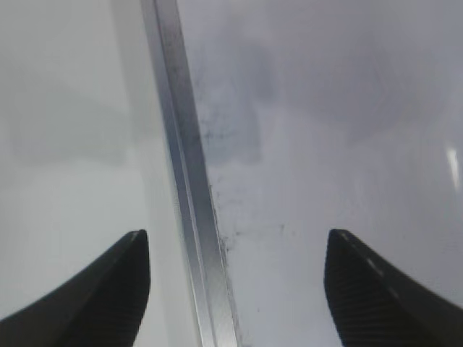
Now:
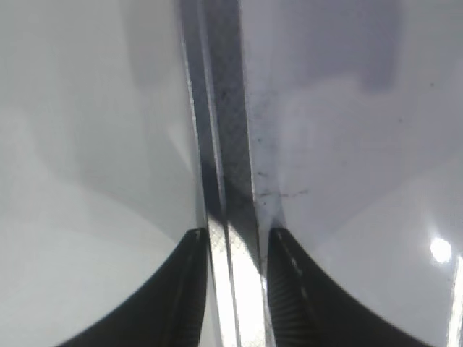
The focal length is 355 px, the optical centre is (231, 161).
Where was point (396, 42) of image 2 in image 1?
[283, 44]
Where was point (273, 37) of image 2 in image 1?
[210, 42]
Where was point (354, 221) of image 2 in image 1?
[280, 160]
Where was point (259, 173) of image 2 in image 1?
[210, 125]
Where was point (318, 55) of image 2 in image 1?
[238, 52]
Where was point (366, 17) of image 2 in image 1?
[262, 31]
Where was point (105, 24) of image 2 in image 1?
[114, 39]
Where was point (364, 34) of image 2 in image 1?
[263, 40]
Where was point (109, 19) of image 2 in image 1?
[116, 36]
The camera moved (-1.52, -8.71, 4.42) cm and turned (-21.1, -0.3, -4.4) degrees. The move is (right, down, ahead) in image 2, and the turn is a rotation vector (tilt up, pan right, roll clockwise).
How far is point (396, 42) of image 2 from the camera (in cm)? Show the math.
In image 1: (283, 44)
Lens distortion: small
With the camera's turn undone = (283, 44) rotated by (21.1, 0.3, 4.4) degrees = (313, -124)
Parallax in y = -124 - 42 = -166 px
Pixels from centre = -124 - 161 = -285 px
Depth = (focal length * move down - pixels from centre * move ahead) / parallax = (355 * (-8.71) - (-285) * 4.42) / (-166) = (-3092.05 - (-1259.7)) / (-166) = -1832.35 / (-166) = 11.0 cm
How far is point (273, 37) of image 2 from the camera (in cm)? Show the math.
In image 1: (210, 42)
Lens distortion: small
With the camera's turn undone = (210, 42) rotated by (21.1, 0.3, 4.4) degrees = (224, -134)
Parallax in y = -134 - 37 = -171 px
Pixels from centre = -134 - 161 = -295 px
Depth = (focal length * move down - pixels from centre * move ahead) / parallax = (355 * (-8.71) - (-295) * 4.42) / (-171) = (-3092.05 - (-1303.9)) / (-171) = -1788.15 / (-171) = 10.5 cm
